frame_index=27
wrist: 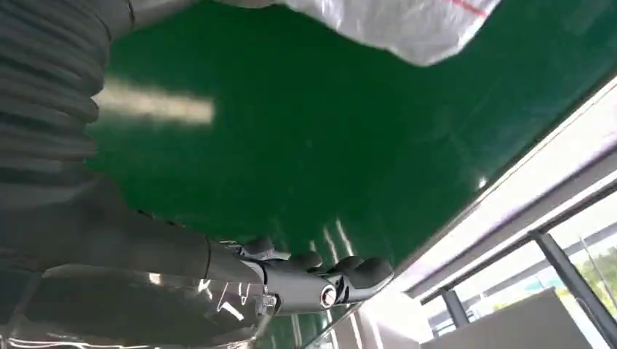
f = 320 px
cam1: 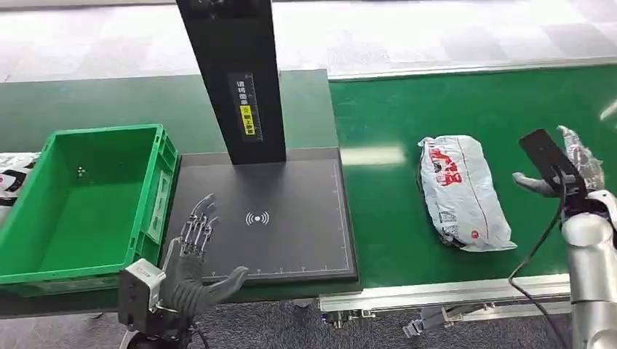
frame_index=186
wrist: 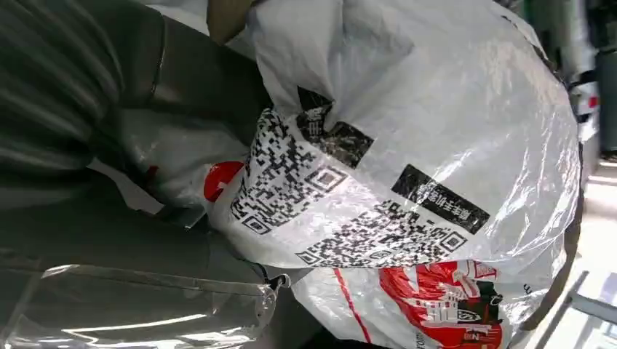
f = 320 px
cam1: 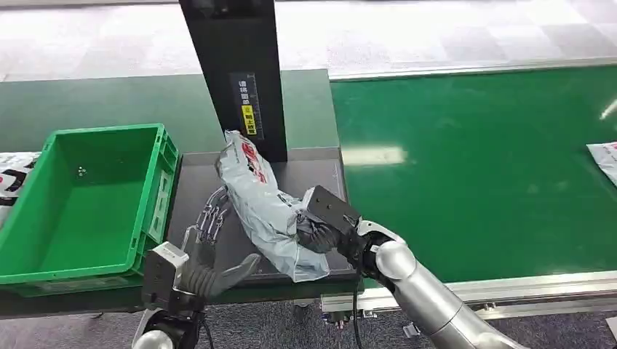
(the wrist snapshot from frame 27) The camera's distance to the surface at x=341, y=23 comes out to 13.7 inches.
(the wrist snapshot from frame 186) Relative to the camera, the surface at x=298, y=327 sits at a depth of 14.2 inches.
